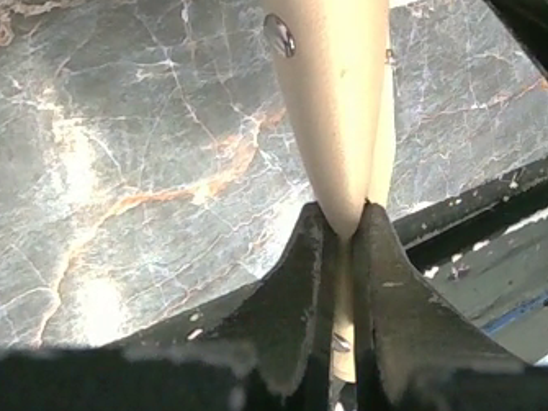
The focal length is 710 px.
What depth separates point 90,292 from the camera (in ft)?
0.740

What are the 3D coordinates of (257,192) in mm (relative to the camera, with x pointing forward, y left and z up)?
(244, 5, 5)

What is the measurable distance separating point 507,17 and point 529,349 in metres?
0.284

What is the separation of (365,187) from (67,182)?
110 mm

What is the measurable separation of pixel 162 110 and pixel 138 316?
0.233ft

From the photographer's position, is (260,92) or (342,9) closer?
(342,9)

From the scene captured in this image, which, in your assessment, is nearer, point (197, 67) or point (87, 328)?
point (197, 67)

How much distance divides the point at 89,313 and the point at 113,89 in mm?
72

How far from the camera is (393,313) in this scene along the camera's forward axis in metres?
0.090

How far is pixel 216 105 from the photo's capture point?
0.720 feet

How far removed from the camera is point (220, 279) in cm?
25.4

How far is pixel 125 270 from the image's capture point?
229 millimetres

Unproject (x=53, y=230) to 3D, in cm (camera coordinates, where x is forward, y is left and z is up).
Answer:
(20.8, 6.1, -0.6)

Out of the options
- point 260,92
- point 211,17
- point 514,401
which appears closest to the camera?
point 514,401

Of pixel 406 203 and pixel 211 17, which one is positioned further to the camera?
pixel 406 203

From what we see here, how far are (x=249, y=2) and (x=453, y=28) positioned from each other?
0.094 meters

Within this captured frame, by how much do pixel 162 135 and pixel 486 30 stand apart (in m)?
0.142

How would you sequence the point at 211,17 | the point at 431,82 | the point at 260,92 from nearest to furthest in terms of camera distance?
the point at 211,17 < the point at 260,92 < the point at 431,82

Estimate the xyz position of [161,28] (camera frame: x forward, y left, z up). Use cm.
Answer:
(19.8, 3.1, 4.9)

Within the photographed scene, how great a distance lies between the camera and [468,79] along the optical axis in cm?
28.1

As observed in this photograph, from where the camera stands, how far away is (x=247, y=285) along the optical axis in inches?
10.32

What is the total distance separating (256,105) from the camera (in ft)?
0.748

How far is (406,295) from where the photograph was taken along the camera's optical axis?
3.76 inches
